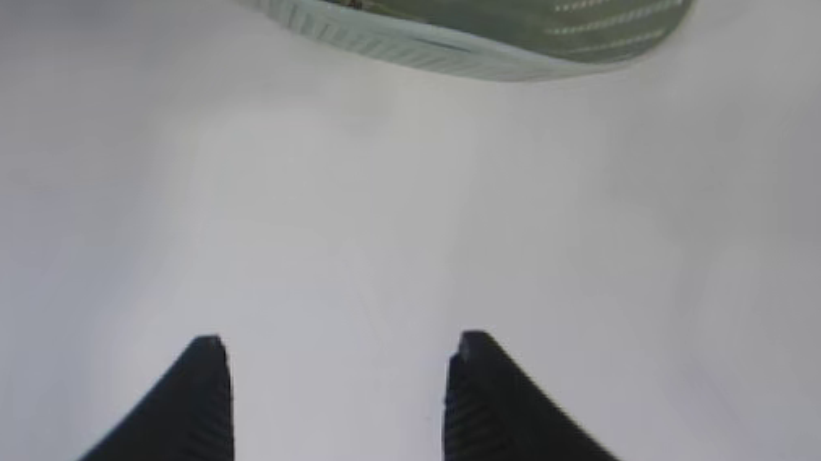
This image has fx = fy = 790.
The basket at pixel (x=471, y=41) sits twenty-three centimetres from the camera.
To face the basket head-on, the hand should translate four centimetres to the right and two centimetres up.
